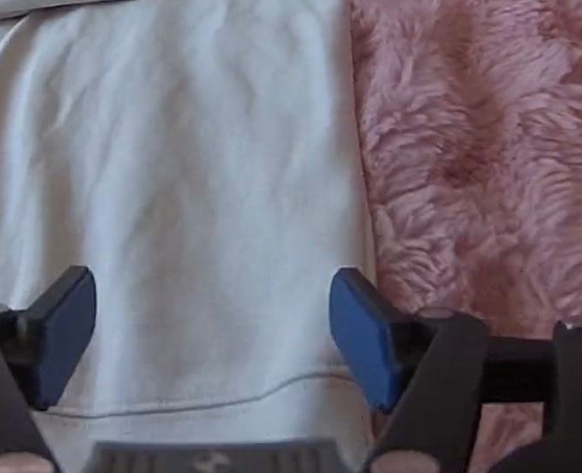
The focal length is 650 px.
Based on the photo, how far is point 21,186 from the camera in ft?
0.94

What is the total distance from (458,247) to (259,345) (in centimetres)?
7.5

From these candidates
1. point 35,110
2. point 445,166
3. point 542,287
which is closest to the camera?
point 542,287

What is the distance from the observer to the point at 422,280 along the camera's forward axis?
0.715 feet

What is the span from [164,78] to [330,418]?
197 millimetres

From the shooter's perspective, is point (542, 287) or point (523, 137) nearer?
point (542, 287)

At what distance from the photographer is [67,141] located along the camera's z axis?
29.9 cm

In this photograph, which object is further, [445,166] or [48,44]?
[48,44]

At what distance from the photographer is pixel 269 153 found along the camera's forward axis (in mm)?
269

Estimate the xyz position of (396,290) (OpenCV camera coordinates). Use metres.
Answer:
(0.035, 0.018, 0.220)

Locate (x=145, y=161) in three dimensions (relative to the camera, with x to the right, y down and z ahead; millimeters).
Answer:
(-63, -32, 282)

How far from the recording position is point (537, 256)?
0.22 meters

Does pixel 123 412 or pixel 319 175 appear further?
pixel 319 175

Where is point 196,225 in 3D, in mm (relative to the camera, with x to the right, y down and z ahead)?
(-37, -4, 258)

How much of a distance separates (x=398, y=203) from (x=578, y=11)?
0.460 ft

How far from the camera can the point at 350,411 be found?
18.7 centimetres

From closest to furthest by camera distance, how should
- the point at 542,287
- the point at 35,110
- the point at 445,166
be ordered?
the point at 542,287
the point at 445,166
the point at 35,110

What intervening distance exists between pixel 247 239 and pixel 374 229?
0.157 feet

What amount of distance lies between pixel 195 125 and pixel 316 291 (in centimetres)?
10.9

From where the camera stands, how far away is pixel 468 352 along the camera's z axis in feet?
0.29

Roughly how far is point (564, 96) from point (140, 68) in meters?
0.20

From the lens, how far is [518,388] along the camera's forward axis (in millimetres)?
90

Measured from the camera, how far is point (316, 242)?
0.23 m
